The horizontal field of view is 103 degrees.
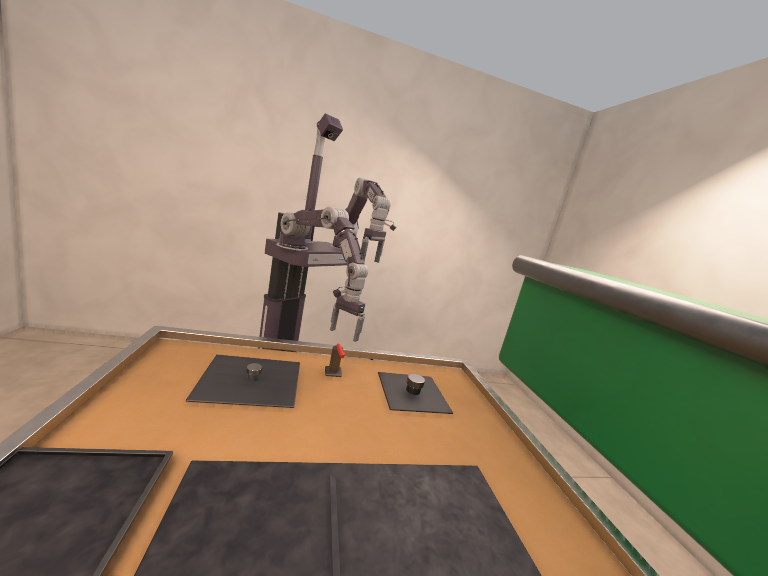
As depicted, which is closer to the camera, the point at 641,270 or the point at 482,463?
the point at 482,463

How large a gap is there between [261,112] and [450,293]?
229.2 cm

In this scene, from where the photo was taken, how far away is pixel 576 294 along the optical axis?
1240 mm

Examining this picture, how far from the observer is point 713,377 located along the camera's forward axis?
856 mm

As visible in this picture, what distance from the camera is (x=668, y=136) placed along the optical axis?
223.3 centimetres

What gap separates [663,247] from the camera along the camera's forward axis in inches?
84.70

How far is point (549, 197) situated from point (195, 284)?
11.183 feet

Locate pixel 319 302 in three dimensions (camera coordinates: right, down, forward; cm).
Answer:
(-60.9, 13.7, 291.2)

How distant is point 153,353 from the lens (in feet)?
3.829

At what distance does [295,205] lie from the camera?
2638 mm

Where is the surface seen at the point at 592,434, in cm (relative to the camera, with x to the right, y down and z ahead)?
(78.9, 55.4, 116.6)

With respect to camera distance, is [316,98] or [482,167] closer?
[316,98]

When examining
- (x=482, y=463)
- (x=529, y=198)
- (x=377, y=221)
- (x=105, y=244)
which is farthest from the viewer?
(x=529, y=198)

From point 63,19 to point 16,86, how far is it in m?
0.556

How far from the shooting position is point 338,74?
243.3 centimetres

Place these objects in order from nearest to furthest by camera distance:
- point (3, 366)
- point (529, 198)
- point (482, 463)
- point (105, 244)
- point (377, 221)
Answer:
point (482, 463) < point (377, 221) < point (3, 366) < point (105, 244) < point (529, 198)

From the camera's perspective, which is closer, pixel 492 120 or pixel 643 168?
pixel 643 168

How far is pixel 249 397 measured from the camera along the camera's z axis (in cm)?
103.1

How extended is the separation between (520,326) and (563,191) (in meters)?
2.133

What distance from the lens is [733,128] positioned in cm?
187.7

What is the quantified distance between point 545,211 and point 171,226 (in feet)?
11.191

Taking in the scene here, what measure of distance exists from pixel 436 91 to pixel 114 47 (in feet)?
7.731

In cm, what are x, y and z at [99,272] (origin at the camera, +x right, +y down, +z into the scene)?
(-230.2, -12.5, 249.5)
